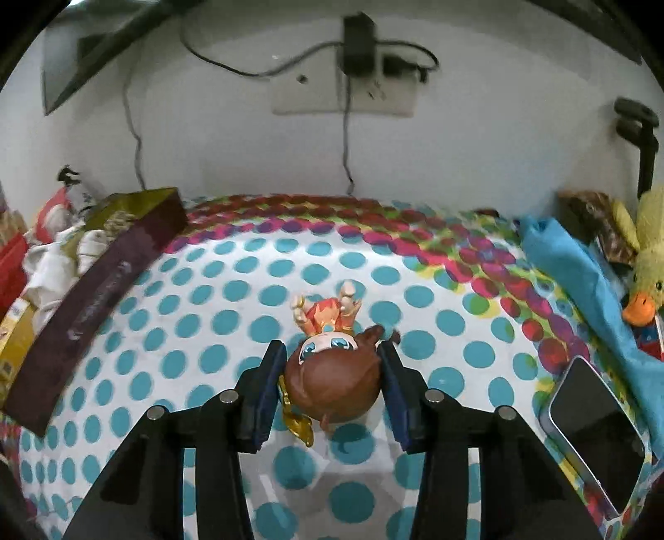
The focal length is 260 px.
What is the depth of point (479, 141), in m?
0.236
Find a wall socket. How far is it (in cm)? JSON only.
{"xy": [314, 87], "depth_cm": 23.3}
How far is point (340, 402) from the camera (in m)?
0.083
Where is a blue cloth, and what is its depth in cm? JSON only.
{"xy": [547, 244], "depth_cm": 19.1}
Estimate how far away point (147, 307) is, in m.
0.194
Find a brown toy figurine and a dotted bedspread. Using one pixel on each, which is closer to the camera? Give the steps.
Brown toy figurine: pixel (333, 372), depth ≈ 8.7 cm
Dotted bedspread: pixel (487, 329), depth ≈ 16.5 cm
Depths: 8.7 < 16.5
Answer: brown toy figurine
